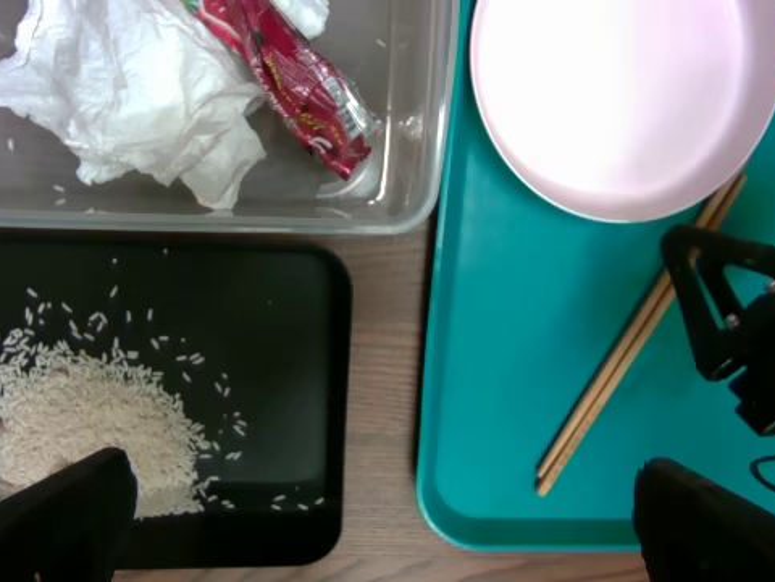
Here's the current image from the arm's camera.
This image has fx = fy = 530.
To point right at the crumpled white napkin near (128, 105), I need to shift 5 inches to the left and 2 inches up.
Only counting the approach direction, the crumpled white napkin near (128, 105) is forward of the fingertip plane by 7 inches.
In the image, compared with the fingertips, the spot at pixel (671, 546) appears lower.
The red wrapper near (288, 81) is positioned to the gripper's left.
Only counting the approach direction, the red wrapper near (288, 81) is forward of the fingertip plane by 8 inches.
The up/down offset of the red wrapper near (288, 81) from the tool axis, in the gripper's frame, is 2 inches up.
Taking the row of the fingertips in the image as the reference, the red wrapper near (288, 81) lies above it.
